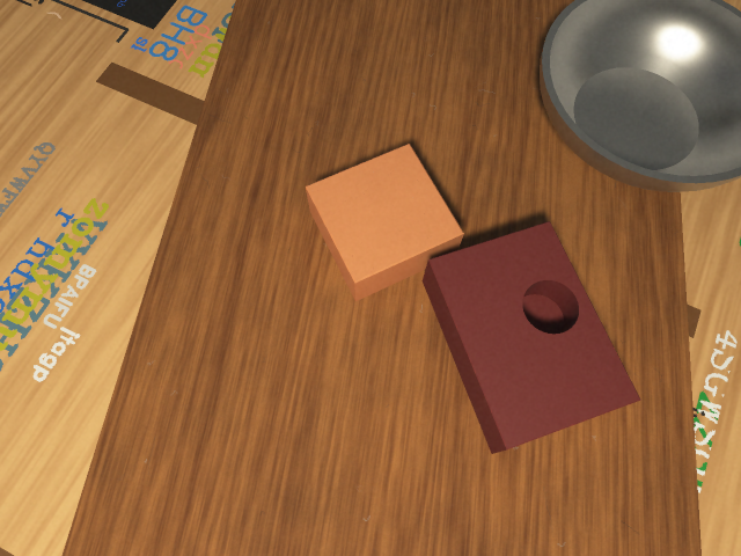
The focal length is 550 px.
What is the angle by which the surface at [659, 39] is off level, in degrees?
45
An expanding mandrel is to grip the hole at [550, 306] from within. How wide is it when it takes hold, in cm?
2.7
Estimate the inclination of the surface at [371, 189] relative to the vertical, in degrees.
90
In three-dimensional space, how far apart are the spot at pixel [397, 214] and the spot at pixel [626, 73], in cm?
18.9
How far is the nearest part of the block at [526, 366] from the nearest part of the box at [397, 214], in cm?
0.5
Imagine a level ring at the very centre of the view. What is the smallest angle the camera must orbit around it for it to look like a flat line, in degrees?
69
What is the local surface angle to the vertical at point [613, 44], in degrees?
49
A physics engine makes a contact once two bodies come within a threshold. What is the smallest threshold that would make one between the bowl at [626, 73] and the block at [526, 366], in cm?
4.2
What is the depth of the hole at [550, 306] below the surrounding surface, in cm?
2.2
